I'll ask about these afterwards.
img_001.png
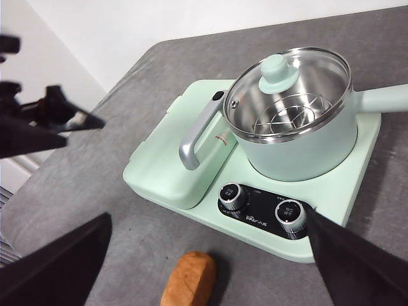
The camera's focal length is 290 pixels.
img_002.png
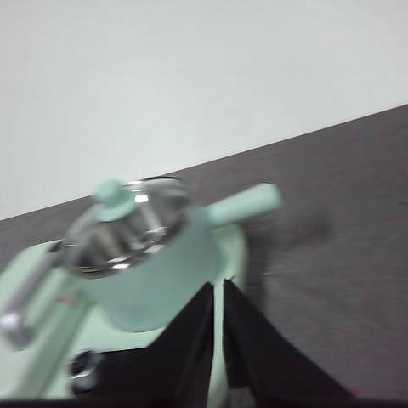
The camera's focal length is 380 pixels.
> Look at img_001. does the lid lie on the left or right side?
right
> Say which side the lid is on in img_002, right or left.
left
